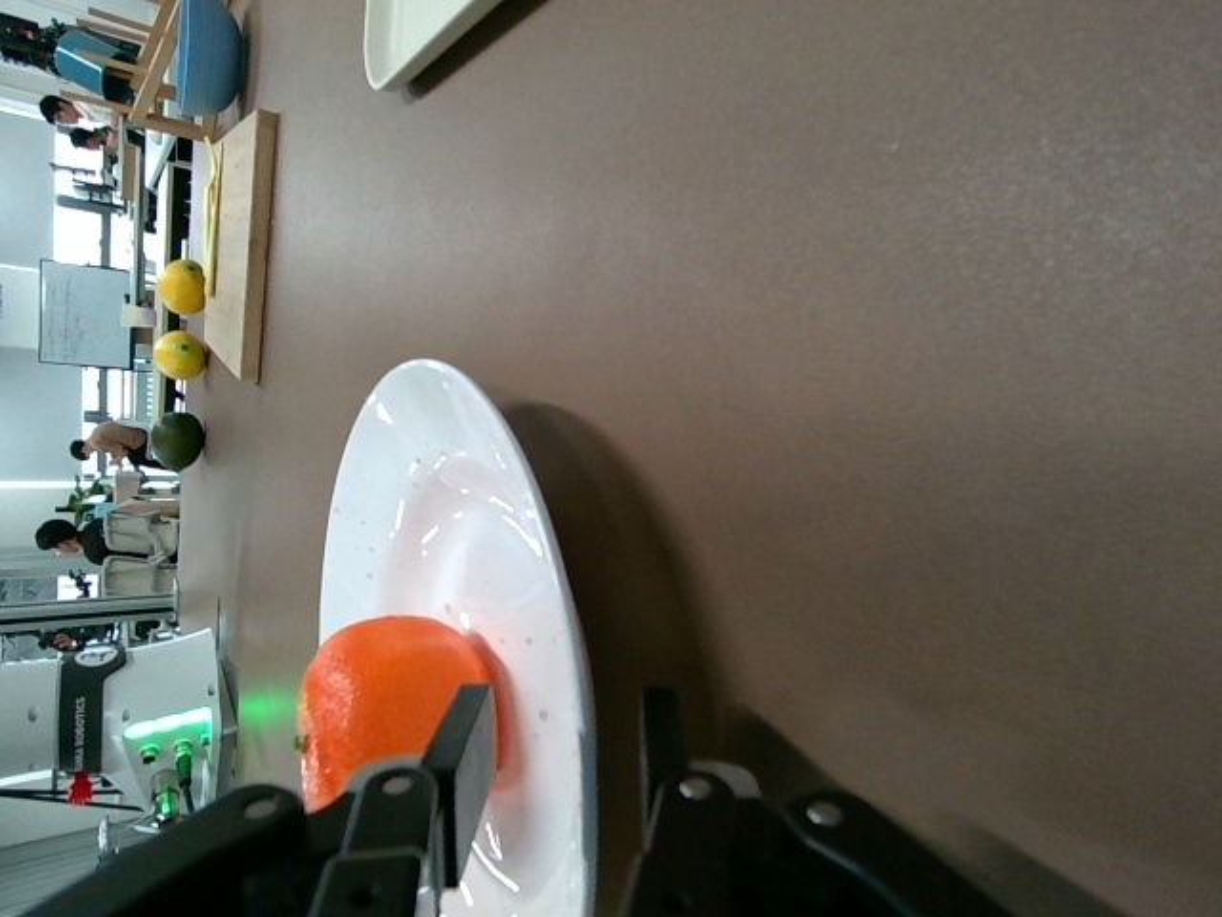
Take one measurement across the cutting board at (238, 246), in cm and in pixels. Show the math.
Real span ≈ 24.0 cm
Edge pixels: (229, 369), (249, 114)
Span in the image = √((249 - 229)² + (369 - 114)²) = 256 px
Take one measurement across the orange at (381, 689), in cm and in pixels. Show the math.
Real span ≈ 5.9 cm
Edge pixels: (298, 737), (469, 641)
Span in the image = √((469 - 298)² + (737 - 641)²) = 196 px
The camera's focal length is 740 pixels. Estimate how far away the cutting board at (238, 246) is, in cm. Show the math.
Depth = focal length · real span / span in the image = 740 · 24.0 / 256 = 69.4 cm
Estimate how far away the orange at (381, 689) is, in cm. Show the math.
Depth = focal length · real span / span in the image = 740 · 5.9 / 196 = 22.3 cm
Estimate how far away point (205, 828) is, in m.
0.105
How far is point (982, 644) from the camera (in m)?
0.119
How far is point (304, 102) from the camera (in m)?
0.554
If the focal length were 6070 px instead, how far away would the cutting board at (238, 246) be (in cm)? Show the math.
Depth = focal length · real span / span in the image = 6070 · 24.0 / 256 = 569.1 cm
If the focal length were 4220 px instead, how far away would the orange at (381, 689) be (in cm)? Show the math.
Depth = focal length · real span / span in the image = 4220 · 5.9 / 196 = 127.0 cm
